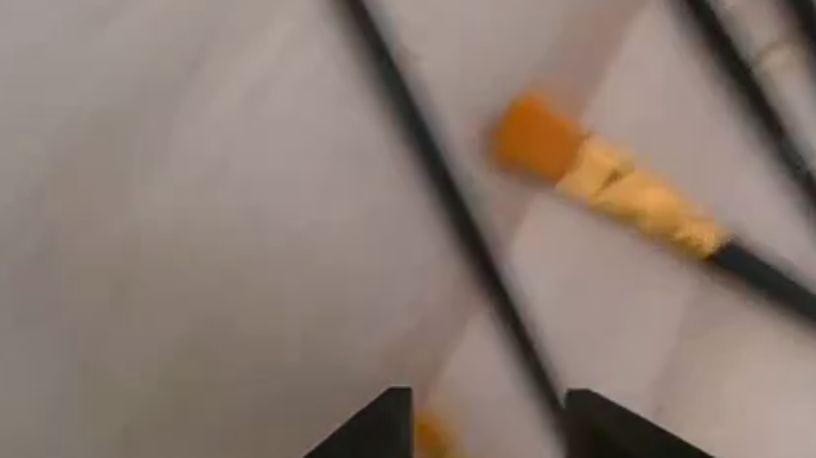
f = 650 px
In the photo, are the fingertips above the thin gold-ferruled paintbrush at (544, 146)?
No.

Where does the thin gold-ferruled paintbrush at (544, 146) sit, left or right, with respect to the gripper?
Right.

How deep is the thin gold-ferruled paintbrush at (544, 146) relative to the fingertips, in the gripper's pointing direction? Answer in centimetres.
About 3.5 cm.

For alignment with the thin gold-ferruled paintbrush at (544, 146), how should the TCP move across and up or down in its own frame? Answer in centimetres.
Right: 1.2 cm, up: 4.2 cm.

